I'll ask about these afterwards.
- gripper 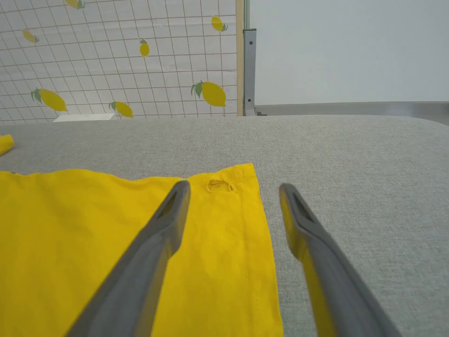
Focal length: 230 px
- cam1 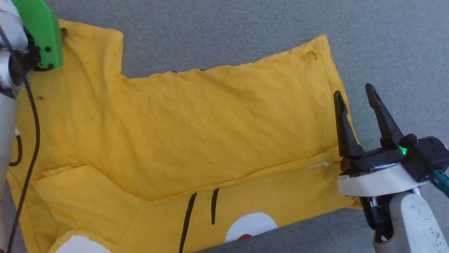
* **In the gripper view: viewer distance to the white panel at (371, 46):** 85.2cm
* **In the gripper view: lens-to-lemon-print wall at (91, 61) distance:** 75.0cm
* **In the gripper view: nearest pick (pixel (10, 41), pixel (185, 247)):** pixel (185, 247)
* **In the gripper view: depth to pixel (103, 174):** 21.0cm
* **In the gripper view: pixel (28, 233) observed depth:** 16.8cm
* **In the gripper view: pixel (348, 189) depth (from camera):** 20.1cm
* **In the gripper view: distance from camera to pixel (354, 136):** 27.8cm
